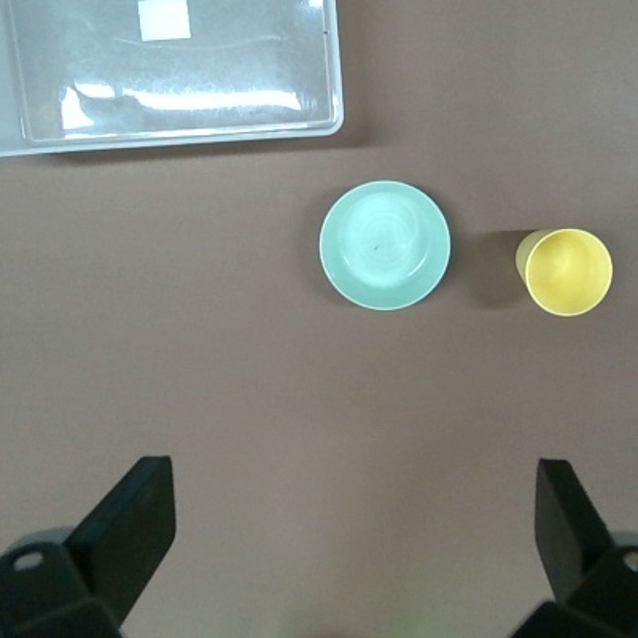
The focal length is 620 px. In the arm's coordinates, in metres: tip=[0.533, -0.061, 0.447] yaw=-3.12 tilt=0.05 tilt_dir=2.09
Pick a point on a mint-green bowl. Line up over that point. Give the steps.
Mint-green bowl: at (385, 241)
Where the gripper would land: (372, 267)
Offset right in the picture: about 0.015 m
Offset up in the picture: about 0.026 m
Picture right, in the arm's axes = (cos(yaw), sin(yaw)) = (cos(-3.12), sin(-3.12)) = (-1.000, -0.022)
Picture up, in the arm's axes = (-sin(yaw), cos(yaw)) = (0.022, -1.000)
Move = offset right * picture right + offset up * picture up = 0.015 * (-1.000, -0.022) + 0.026 * (0.022, -1.000) = (-0.014, -0.026) m
Target = tip + move = (0.533, -0.061) + (-0.014, -0.026) = (0.519, -0.087) m
Length of the move = sqrt((-0.014)^2 + (-0.026)^2) = 0.030 m
Lined up before the move (within 0.02 m)? 0.030 >= 0.02, so no
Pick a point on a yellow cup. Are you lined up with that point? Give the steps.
Yellow cup: at (564, 264)
Where the gripper would land: (372, 267)
Offset right in the picture: about 0.178 m
Offset up in the picture: about 0.003 m
Picture right, in the arm's axes = (cos(yaw), sin(yaw)) = (cos(-3.12), sin(-3.12)) = (-1.000, -0.022)
Picture up, in the arm's axes = (-sin(yaw), cos(yaw)) = (0.022, -1.000)
Move = offset right * picture right + offset up * picture up = 0.178 * (-1.000, -0.022) + 0.003 * (0.022, -1.000) = (-0.178, -0.007) m
Target = tip + move = (0.533, -0.061) + (-0.178, -0.007) = (0.355, -0.068) m
Length of the move = sqrt((-0.178)^2 + (-0.007)^2) = 0.178 m
Lined up (within 0.02 m)? 0.178 >= 0.02, so no
